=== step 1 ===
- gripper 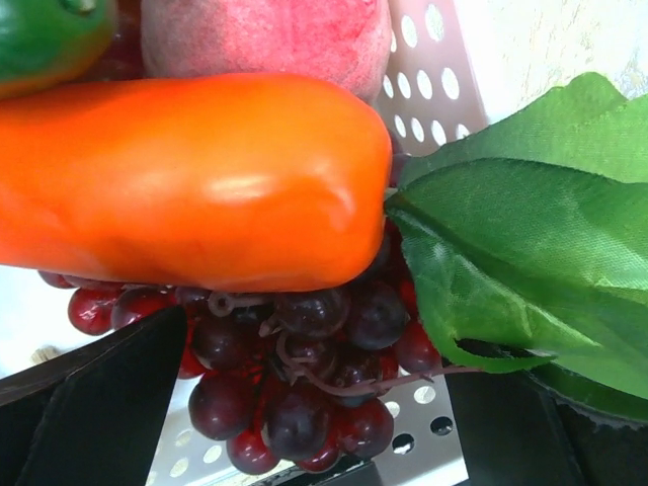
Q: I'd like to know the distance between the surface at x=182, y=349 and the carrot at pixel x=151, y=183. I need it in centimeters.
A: 7.6 cm
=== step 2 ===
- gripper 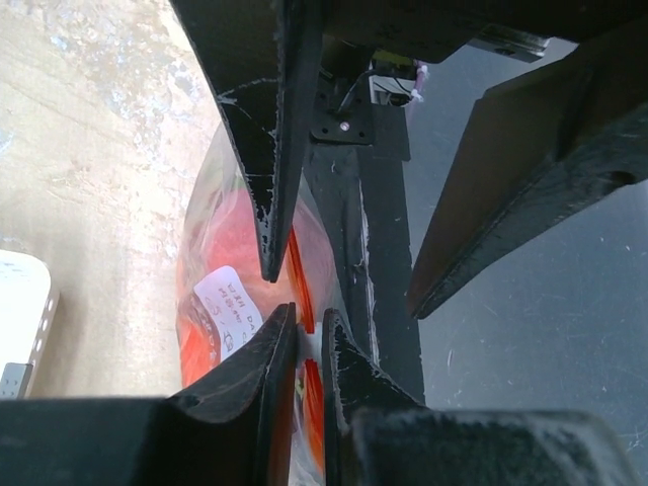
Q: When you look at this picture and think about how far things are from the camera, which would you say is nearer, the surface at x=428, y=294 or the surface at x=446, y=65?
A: The surface at x=428, y=294
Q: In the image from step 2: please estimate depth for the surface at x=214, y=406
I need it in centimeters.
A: 7.0 cm
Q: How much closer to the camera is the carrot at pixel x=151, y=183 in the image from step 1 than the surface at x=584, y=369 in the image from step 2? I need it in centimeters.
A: 39.8 cm
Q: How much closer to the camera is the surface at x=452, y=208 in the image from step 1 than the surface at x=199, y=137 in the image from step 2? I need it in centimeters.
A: 33.3 cm
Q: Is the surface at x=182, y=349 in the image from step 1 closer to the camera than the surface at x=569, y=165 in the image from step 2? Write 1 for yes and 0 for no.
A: 0
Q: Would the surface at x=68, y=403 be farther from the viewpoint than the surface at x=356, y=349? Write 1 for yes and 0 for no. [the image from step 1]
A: 0
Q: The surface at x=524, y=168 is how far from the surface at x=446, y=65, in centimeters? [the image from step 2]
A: 49.3 cm
